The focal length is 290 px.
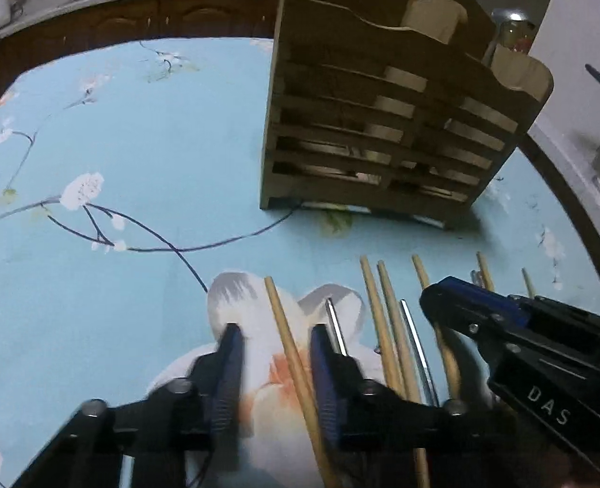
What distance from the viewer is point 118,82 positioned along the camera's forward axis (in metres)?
0.234

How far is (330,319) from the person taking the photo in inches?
5.40

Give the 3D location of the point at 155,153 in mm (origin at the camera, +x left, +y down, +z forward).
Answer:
(98, -64, 178)

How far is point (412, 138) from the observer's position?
0.135m

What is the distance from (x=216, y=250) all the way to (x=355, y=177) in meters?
0.084

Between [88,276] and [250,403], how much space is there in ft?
0.330

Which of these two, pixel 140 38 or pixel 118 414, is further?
pixel 140 38

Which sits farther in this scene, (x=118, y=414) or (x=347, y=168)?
(x=347, y=168)

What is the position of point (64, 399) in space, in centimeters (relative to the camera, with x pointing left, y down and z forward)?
(10.1, 6.7, 8.3)

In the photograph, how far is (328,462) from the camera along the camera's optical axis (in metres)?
0.098

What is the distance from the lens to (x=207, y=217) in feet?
0.512

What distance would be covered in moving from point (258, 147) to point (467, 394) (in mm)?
206

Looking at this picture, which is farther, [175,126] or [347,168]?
[175,126]

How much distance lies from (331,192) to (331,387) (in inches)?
4.26

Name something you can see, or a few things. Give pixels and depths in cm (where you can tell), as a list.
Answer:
- slatted wooden utensil holder (388, 136): 13.4 cm
- spoon (508, 18)
- blue floral tablecloth (107, 212): 14.3 cm

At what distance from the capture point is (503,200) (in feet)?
0.806

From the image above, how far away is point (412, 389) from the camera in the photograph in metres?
0.123

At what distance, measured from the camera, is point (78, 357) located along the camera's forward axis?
0.096 metres
